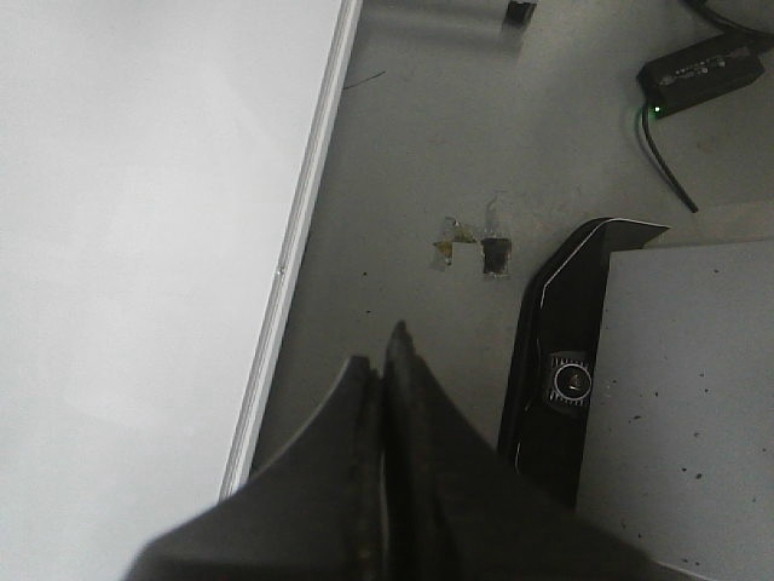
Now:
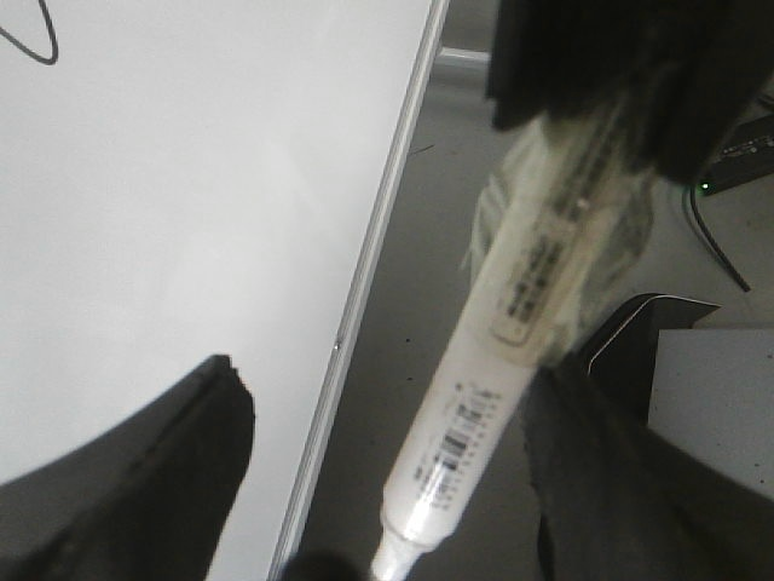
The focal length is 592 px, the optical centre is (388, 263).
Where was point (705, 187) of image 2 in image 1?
[657, 110]
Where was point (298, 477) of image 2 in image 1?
[245, 405]
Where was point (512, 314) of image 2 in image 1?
moved
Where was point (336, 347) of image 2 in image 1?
[279, 273]
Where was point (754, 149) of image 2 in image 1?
[705, 70]
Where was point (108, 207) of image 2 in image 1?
[4, 120]
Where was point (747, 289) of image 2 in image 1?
[696, 210]
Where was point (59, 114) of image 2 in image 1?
out of view
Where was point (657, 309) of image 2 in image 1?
[609, 232]
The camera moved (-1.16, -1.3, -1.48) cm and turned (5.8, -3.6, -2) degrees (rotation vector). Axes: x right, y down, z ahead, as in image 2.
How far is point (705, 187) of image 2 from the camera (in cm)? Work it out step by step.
Same point in image 1: (657, 110)
Lens distortion: small
Corrected for the turn = (657, 110) rotated by (-5.8, 3.6, 2) degrees = (701, 179)
Shift in y = 179 - 187 = -8 px, too small to triangulate
Depth by eye ~ 110.3 cm
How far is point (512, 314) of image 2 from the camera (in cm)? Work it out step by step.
Same point in image 1: it moved, so can't triangulate
Depth by eye ~ 9.3 cm
